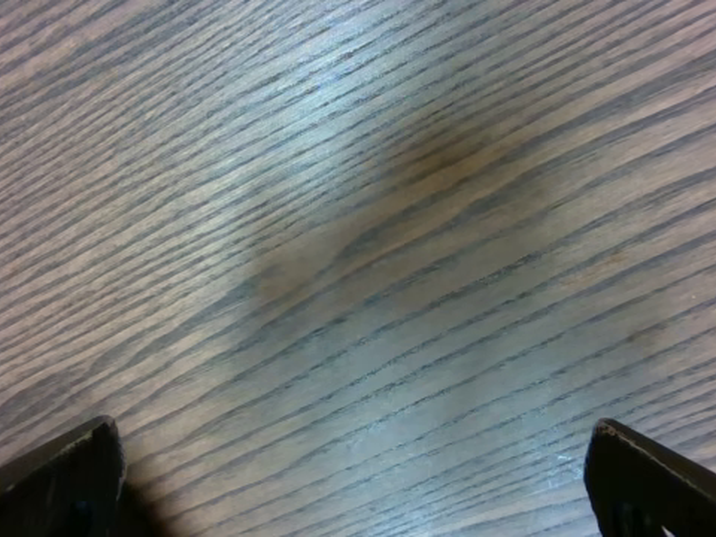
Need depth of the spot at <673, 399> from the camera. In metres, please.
0.164 metres.
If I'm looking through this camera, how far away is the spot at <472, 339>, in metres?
0.165 metres.
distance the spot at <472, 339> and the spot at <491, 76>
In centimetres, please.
8.3 centimetres.
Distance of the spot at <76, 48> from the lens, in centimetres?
14.9 centimetres.
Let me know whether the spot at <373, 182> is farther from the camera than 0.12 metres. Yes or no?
Yes.
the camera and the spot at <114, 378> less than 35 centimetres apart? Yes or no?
Yes.
